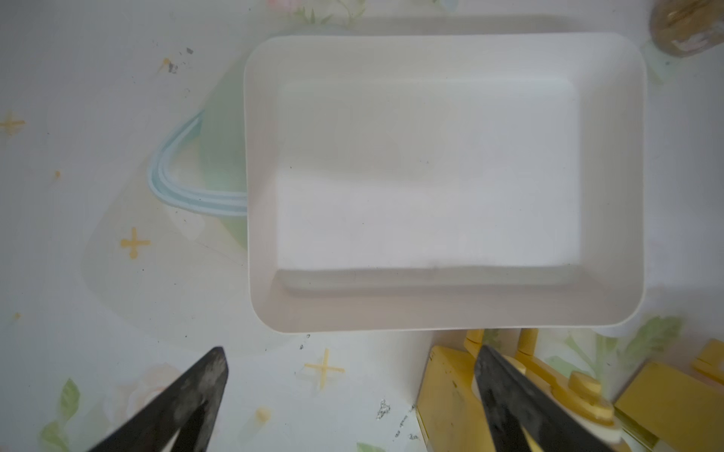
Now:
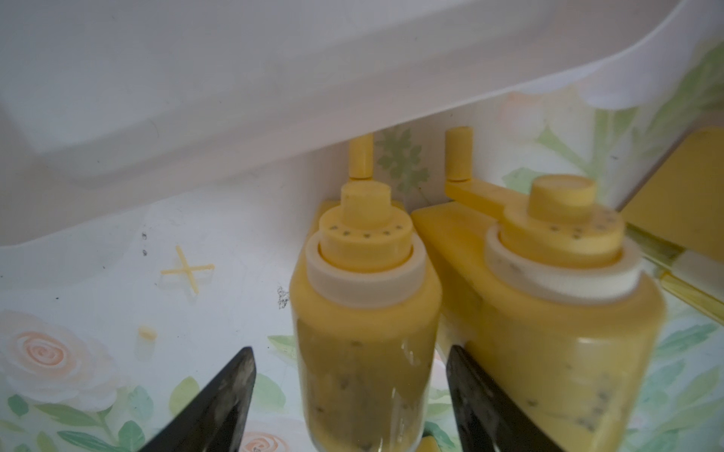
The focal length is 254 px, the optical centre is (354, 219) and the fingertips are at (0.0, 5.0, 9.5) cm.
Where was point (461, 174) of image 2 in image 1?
[528, 351]
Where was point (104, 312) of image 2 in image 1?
[240, 386]
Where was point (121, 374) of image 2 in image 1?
[212, 451]
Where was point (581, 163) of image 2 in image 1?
[589, 362]
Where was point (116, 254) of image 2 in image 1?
[280, 343]
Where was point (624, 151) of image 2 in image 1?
[613, 361]
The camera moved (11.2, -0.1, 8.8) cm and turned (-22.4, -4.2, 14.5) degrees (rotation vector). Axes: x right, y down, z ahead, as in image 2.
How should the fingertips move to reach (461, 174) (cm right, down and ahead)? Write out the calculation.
Match in image 1: (528, 351)
Lens distortion: small
Corrected for the turn = (528, 351) rotated by (22.4, 4.2, -14.5) degrees = (555, 200)
Parallax in x = 555 - 461 = 94 px
Pixels from centre = 555 - 354 = 201 px
Depth = (focal length * move right - pixels from centre * move ahead) / parallax = (254 * 11.2 - 201 * 8.8) / 94 = (2844.8 - 1768.8) / 94 = 1076 / 94 = 11.4 cm
Right of the camera = (x - centre x) * depth / focal length = (461 - 354) * 11.4 / 254 = 4.8 cm
Down from the camera = (y - centre y) * depth / focal length = (174 - 219) * 11.4 / 254 = -2.0 cm
Offset = (right, down, depth) - fingertips = (4.8, -2.0, 11.4) - (0.0, 5.0, 9.5) = (4.8, -7.0, 1.9) cm
Between the fingers? no
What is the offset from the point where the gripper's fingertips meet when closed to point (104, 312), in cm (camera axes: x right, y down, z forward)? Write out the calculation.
Match in image 1: (240, 386)
Lens distortion: small
Corrected for the turn = (240, 386) rotated by (22.4, 4.2, -14.5) degrees = (304, 283)
Parallax in x = 304 - 104 = 200 px
Pixels from centre = 304 - 354 = -50 px
Depth = (focal length * move right - pixels from centre * move ahead) / parallax = (254 * 11.2 - (-50) * 8.8) / 200 = (2844.8 - (-440)) / 200 = 3284.8 / 200 = 16.4 cm
Right of the camera ~ -16.2 cm
Down from the camera ~ 5.7 cm
Offset = (right, down, depth) - fingertips = (-16.2, 5.7, 16.4) - (0.0, 5.0, 9.5) = (-16.2, 0.7, 6.9) cm
Between the fingers? no
